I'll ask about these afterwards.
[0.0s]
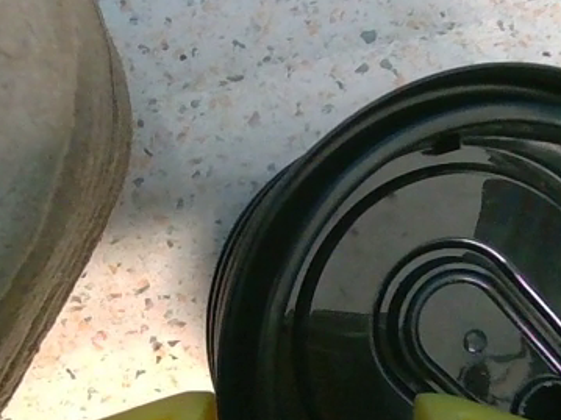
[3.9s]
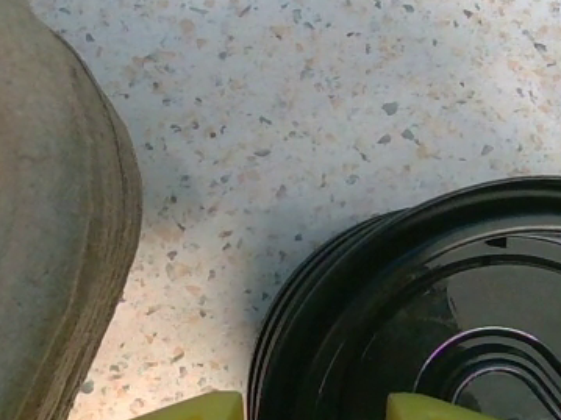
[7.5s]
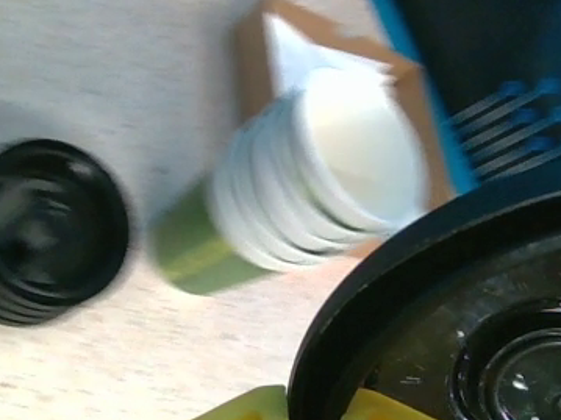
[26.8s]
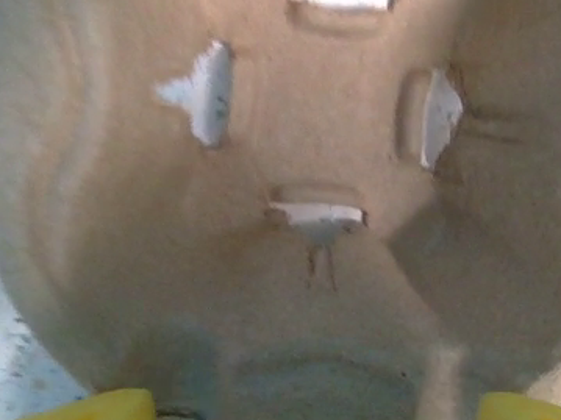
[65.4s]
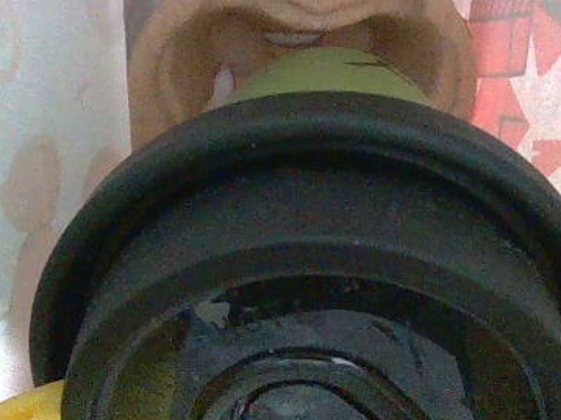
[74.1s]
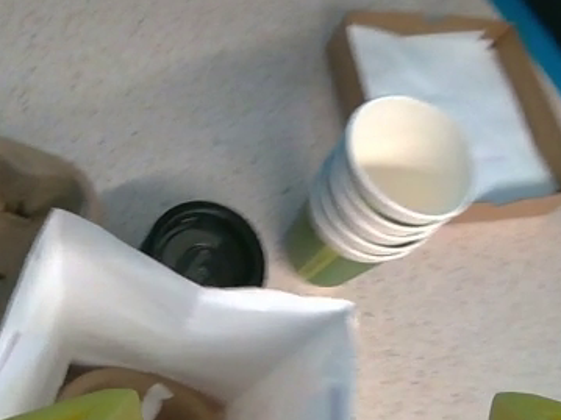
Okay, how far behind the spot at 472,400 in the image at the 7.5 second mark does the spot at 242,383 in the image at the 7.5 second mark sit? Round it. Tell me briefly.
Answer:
32 cm, approximately.
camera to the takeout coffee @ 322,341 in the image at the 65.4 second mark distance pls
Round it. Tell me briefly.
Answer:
8 cm, roughly.
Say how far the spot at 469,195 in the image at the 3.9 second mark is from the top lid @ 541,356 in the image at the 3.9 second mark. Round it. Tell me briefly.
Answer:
4 cm
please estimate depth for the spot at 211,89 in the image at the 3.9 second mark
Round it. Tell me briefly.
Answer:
Depth: 17 cm.
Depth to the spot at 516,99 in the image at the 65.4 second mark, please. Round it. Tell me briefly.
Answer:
Maybe 16 cm.
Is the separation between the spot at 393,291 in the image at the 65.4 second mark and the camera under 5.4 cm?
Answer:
no
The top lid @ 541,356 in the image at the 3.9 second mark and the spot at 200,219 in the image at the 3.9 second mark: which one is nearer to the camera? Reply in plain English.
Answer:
The top lid @ 541,356 in the image at the 3.9 second mark.
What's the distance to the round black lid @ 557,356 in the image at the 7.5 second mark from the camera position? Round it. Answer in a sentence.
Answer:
The camera is 10 cm from the round black lid @ 557,356 in the image at the 7.5 second mark.
